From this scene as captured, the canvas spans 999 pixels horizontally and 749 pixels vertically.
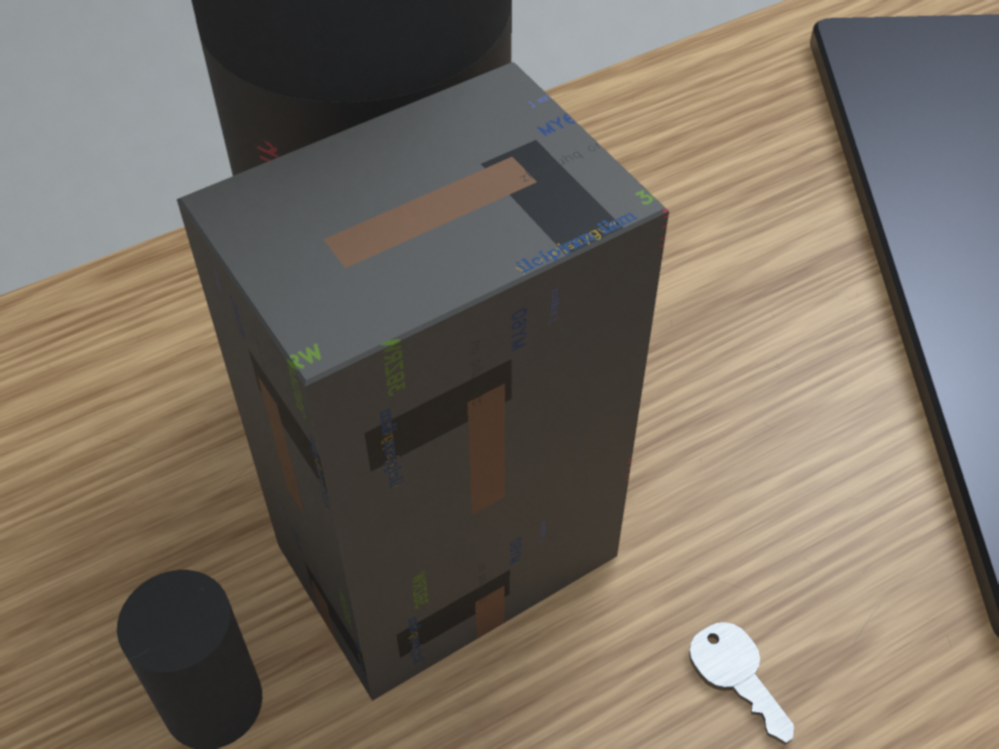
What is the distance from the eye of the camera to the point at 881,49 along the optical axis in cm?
55.2

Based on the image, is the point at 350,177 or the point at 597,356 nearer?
the point at 350,177

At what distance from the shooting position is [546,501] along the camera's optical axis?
0.343m

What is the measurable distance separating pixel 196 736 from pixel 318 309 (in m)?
0.163

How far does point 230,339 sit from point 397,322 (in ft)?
0.213

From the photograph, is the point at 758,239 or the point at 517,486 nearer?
the point at 517,486

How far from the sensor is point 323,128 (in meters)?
0.316

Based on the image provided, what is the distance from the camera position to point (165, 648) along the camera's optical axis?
1.057ft

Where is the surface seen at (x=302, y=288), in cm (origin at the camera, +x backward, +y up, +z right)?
(-26.0, 1.9, -4.3)

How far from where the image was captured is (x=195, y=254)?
0.289m

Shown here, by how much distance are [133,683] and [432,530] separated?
4.97 inches

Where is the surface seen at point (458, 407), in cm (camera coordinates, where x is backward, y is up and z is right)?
(-28.2, -0.8, -1.0)

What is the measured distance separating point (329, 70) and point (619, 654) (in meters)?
0.201

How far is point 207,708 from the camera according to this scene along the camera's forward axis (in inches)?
13.39

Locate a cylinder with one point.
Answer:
(191, 657)

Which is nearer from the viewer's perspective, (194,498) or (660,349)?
(194,498)

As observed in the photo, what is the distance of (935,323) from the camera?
450 millimetres

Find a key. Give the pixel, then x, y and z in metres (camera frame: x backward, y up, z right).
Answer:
(738, 674), at (-0.373, -0.093, 0.074)

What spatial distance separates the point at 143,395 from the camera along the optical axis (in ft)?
1.459
